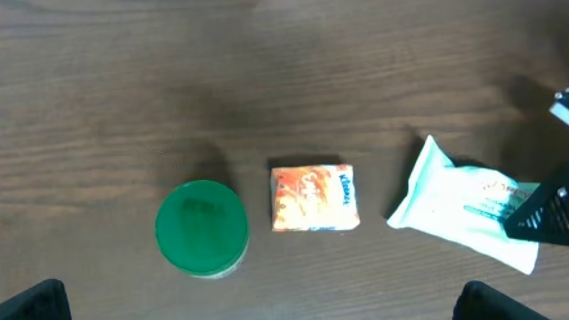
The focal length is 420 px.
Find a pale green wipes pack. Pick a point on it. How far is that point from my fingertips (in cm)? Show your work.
Where the fingertips would meet: pixel (254, 304), depth ~ 9.5 cm
Pale green wipes pack: pixel (456, 206), depth ~ 35.8 cm
Ahead = object depth - fingertip depth = 35.8 - 9.5 = 26.3 cm
Right of the fingertips ~ 17.1 cm
Down from the fingertips ~ 0.9 cm
Straight-line distance = sqrt(ahead**2 + right**2 + down**2) = sqrt(26.3**2 + 17.1**2 + 0.9**2) = 31.4 cm
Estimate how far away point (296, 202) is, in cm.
35.0
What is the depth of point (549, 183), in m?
0.311
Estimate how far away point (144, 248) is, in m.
0.364
